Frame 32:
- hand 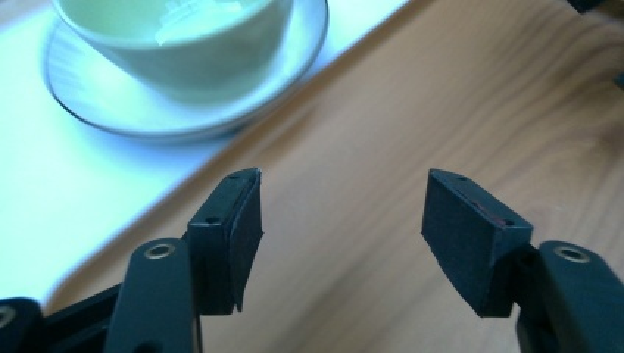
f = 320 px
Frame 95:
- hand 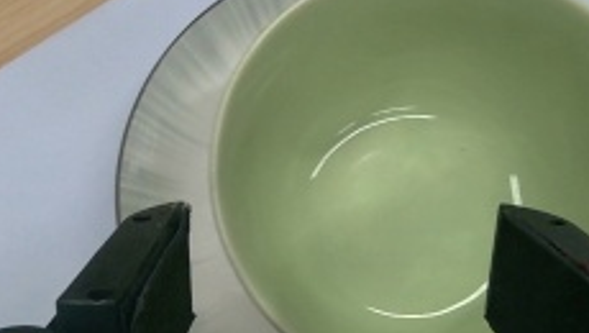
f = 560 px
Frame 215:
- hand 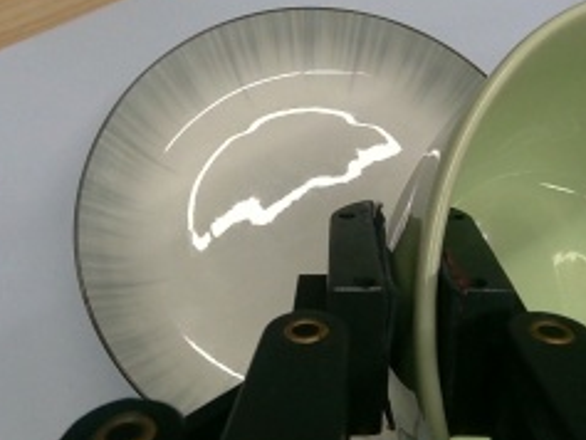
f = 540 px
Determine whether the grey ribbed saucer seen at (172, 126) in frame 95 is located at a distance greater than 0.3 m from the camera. Nope.
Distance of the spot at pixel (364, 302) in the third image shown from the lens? Approximately 0.08 m.
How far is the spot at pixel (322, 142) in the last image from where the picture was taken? Approximately 0.23 m.
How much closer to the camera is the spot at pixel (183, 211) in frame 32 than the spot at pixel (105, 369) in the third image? 0.03 m.
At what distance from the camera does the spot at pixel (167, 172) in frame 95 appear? Approximately 0.21 m.
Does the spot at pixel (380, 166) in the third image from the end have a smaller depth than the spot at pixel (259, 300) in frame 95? Nope.
